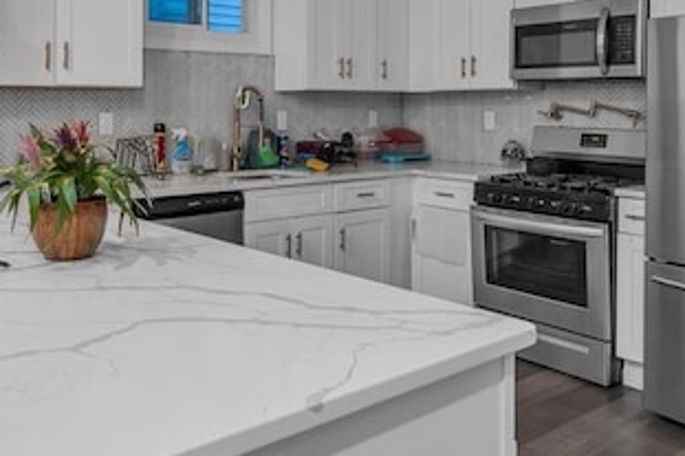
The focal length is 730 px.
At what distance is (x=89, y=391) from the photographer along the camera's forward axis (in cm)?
102

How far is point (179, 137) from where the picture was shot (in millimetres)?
4011

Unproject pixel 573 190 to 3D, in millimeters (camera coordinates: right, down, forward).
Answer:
(1114, -197, 3674)

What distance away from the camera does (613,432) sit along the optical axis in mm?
3211

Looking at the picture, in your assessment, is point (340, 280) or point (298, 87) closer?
point (340, 280)

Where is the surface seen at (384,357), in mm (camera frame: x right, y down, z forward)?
(61, 199, 1183)

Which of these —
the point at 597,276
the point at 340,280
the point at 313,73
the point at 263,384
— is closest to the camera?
the point at 263,384

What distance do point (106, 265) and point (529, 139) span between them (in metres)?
3.39

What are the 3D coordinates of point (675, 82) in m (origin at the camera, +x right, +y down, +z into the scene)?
(1.36, -0.61, 3.10)

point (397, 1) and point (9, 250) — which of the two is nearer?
point (9, 250)

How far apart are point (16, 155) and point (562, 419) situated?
2.78m

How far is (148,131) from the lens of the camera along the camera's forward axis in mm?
3950

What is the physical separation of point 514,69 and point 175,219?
7.15ft

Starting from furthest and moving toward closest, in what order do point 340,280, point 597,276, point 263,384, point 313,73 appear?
point 313,73, point 597,276, point 340,280, point 263,384

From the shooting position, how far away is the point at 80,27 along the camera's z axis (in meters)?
3.22

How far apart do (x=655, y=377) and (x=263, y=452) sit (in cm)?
274

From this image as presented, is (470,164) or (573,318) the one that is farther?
(470,164)

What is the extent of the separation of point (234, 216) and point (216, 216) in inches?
4.6

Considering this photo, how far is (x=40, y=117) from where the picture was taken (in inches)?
138

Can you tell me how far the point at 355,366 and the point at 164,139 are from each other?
3.05 metres

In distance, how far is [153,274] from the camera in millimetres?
1700

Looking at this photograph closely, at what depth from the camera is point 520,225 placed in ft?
12.7

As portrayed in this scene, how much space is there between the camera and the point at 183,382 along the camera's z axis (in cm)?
106
